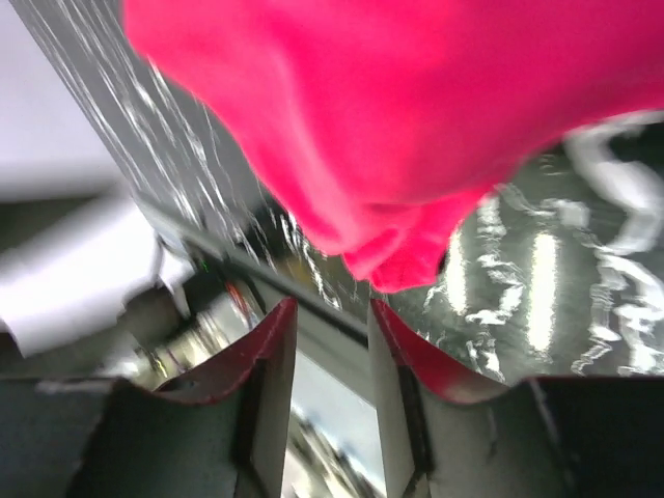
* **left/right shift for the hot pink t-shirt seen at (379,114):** right by 1.6 centimeters
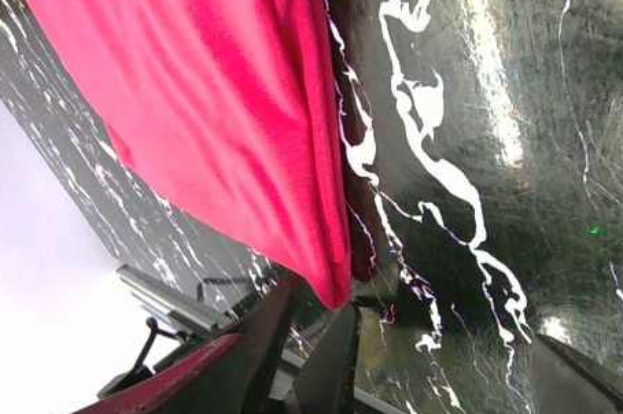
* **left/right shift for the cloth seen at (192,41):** left by 7.0 centimeters
